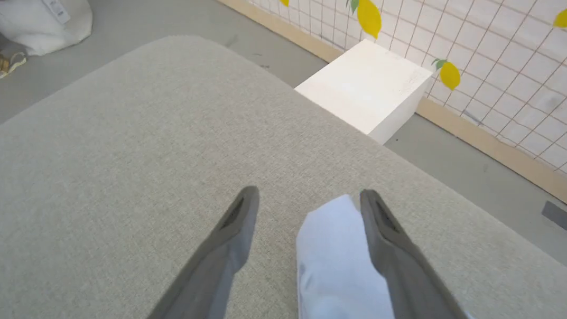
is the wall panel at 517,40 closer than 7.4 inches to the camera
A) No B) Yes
A
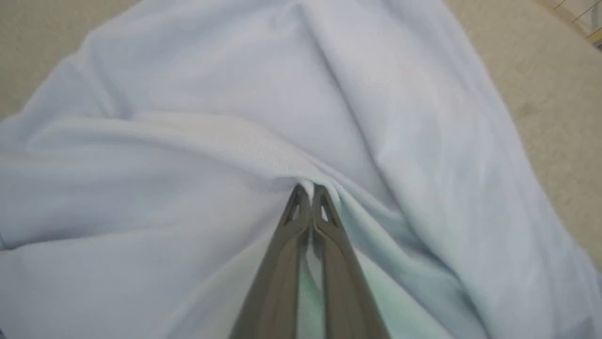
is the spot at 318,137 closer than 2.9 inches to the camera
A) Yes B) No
B
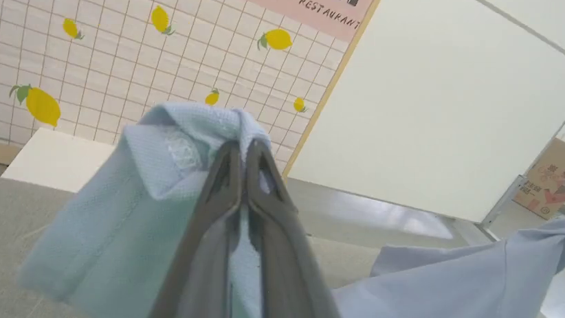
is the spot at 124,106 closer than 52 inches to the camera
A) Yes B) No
A
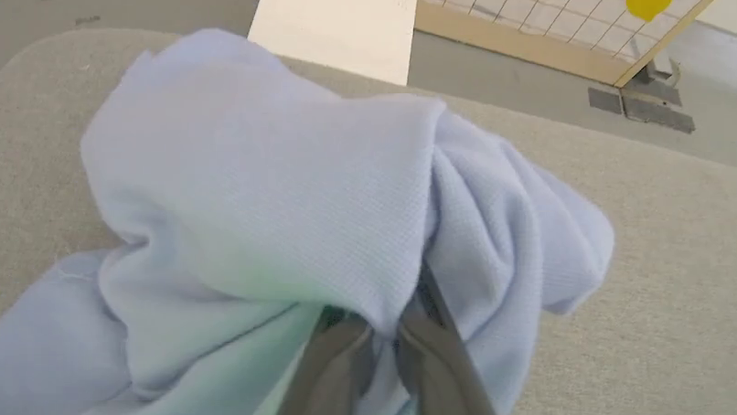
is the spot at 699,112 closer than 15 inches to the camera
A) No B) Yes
A
